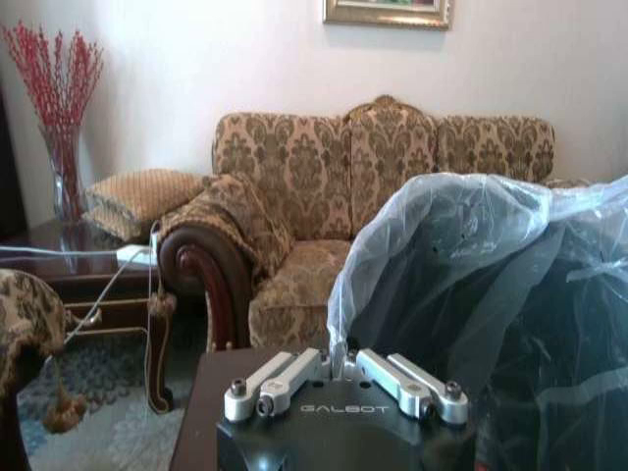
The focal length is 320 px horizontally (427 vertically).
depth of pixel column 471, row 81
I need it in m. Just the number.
2.209
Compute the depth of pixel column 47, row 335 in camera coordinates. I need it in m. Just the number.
0.809
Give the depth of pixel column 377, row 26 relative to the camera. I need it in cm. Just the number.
207.0
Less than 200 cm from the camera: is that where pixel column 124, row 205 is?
Yes.
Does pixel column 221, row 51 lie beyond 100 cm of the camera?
Yes.
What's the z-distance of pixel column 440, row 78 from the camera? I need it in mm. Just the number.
2176
